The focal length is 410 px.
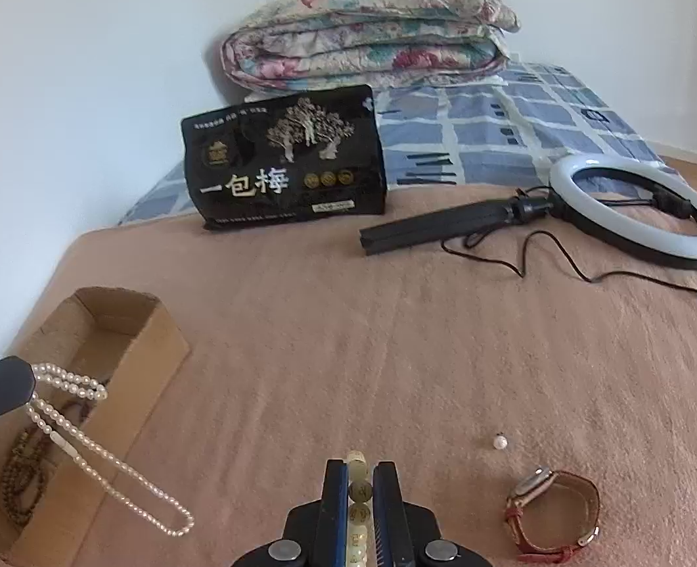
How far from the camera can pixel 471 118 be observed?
73.8 cm

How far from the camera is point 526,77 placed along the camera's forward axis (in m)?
1.023

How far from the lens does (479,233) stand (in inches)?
16.13

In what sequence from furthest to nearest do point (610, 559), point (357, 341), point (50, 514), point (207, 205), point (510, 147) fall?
point (510, 147) > point (207, 205) > point (357, 341) > point (50, 514) > point (610, 559)

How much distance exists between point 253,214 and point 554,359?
368mm

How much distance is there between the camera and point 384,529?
0.080 meters

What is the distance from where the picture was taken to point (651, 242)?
1.086 feet

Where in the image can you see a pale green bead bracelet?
(358, 540)

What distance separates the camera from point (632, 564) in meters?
0.152

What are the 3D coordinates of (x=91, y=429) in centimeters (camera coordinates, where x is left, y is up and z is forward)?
(19.1, -9.8, 24.0)

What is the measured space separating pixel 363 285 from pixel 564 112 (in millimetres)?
723

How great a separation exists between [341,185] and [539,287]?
9.31 inches

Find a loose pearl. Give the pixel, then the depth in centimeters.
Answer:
[501,443], 23.3 centimeters

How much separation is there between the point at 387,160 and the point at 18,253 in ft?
1.990

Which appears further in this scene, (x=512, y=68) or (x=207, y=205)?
(x=512, y=68)

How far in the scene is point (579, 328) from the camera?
29.6 cm

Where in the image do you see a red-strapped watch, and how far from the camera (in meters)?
(554, 514), 0.193 meters

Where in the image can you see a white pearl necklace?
(100, 461)

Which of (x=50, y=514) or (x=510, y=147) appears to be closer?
(x=50, y=514)

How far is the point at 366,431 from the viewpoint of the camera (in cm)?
26.4

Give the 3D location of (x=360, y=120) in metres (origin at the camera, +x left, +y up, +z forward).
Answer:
(-0.013, 0.182, 0.424)
